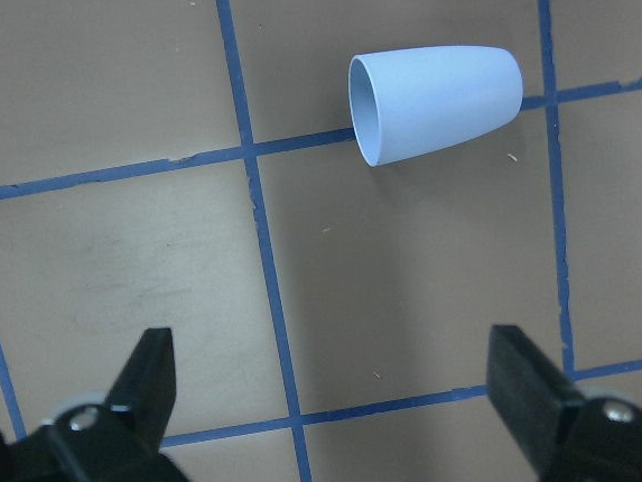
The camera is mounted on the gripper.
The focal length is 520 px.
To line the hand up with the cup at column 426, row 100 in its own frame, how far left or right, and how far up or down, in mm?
70 millimetres right / 71 millimetres up.
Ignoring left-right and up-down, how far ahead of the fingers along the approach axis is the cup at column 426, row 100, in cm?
19.8 centimetres.
